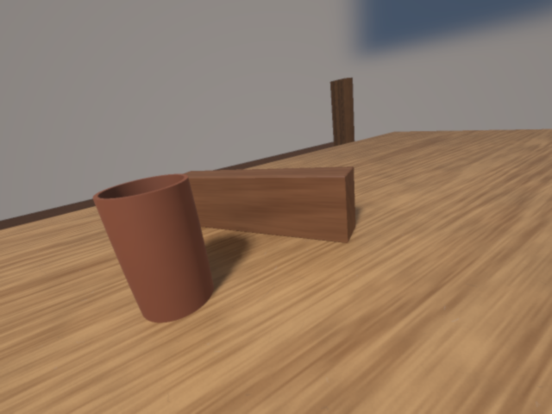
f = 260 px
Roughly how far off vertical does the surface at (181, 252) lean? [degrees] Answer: Approximately 1°
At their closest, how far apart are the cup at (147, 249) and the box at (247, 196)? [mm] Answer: Approximately 75 millimeters
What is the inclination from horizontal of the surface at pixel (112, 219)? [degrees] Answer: Approximately 90°
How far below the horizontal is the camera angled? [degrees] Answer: Approximately 20°
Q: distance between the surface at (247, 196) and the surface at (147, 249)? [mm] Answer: Approximately 123 millimeters
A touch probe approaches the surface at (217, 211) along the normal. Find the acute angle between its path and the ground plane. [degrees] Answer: Approximately 0°
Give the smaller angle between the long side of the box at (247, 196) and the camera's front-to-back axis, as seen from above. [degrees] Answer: Approximately 60°
